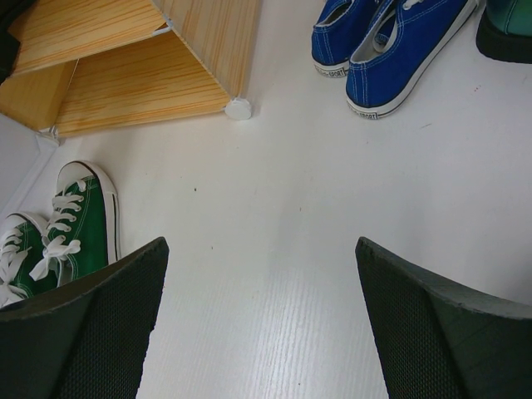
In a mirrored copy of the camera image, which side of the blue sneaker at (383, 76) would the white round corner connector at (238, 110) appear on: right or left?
right
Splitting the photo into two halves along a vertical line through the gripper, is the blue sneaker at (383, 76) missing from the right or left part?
left
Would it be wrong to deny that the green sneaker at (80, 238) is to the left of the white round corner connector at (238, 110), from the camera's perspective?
yes
